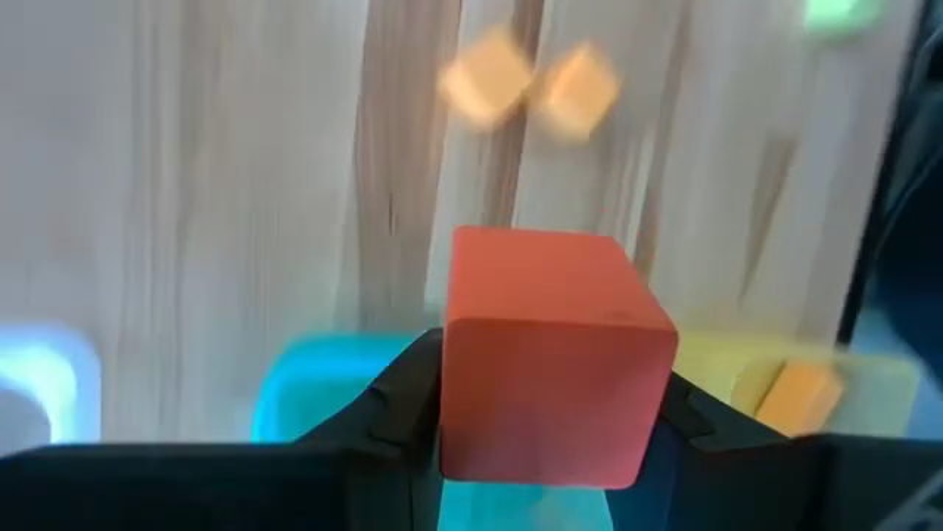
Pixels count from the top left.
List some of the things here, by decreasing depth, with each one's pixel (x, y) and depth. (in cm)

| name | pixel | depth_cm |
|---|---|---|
| orange cube | [805, 394] | 35.0 |
| yellow plastic tray | [880, 391] | 34.4 |
| orange cube | [579, 90] | 23.1 |
| orange cube | [485, 84] | 21.4 |
| blue plastic tray | [317, 376] | 17.1 |

